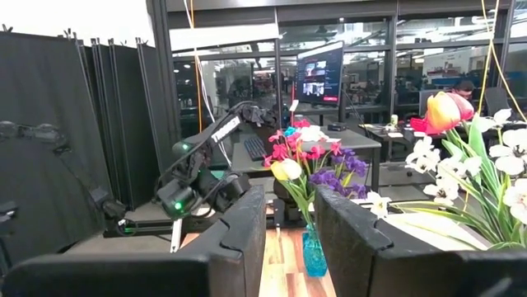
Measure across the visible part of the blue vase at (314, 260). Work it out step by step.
True size ≈ 11.4 cm
Edge pixels: (306, 232), (319, 276)
Apparent size = √((319 - 306)² + (276 - 232)²) = 46 px
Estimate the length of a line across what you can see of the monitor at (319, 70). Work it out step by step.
True size ≈ 29.7 cm
Edge pixels: (318, 103), (320, 47)
Apparent size = √((320 - 318)² + (103 - 47)²) = 56 px
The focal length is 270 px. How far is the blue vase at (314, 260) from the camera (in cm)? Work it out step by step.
Depth = focal length × true size / apparent size = 270 × 11.4 / 46 = 66.9 cm
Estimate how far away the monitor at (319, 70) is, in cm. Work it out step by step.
Depth = focal length × true size / apparent size = 270 × 29.7 / 56 = 143.2 cm
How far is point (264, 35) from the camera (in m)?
3.363
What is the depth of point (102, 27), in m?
2.373
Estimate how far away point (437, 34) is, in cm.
344.1
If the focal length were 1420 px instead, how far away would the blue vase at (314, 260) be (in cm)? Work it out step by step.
Depth = focal length × true size / apparent size = 1420 × 11.4 / 46 = 351.9 cm
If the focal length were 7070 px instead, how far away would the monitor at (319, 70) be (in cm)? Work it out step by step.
Depth = focal length × true size / apparent size = 7070 × 29.7 / 56 = 3749.6 cm
